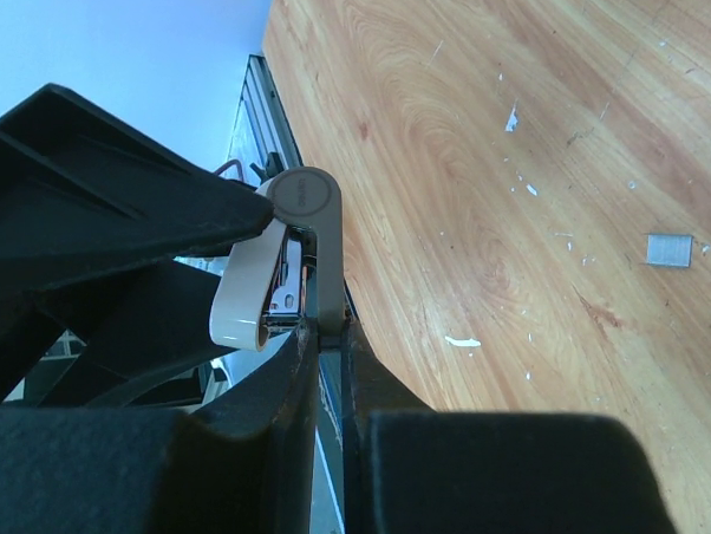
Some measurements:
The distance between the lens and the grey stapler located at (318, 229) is 6 inches.
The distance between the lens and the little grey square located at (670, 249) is 7 inches.
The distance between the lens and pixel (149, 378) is 7 inches.
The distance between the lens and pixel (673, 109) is 7 inches.
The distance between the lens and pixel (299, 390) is 3 inches.
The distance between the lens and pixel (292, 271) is 6 inches.
